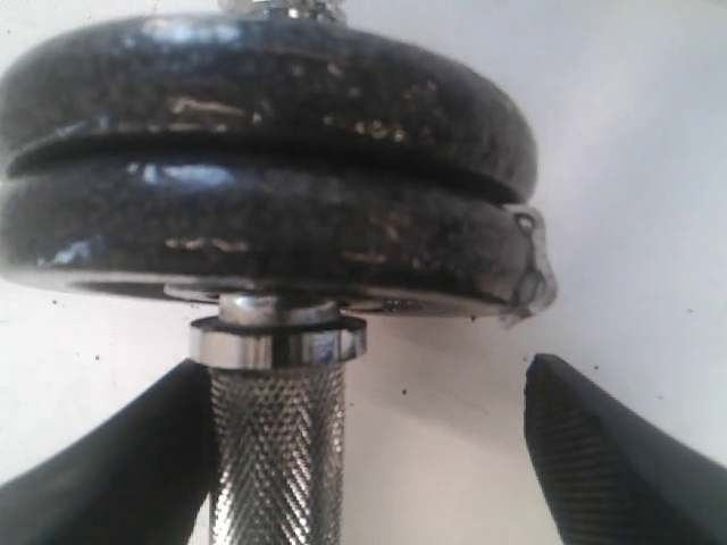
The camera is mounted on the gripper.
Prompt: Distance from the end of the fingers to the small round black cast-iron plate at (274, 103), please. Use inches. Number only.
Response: 3.1

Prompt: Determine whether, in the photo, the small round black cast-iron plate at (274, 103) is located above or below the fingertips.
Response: above

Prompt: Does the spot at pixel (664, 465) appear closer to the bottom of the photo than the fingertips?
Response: yes

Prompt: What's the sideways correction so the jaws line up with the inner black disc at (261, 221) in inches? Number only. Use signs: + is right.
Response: -0.5

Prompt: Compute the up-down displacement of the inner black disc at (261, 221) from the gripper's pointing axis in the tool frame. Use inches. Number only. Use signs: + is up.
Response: 2.1

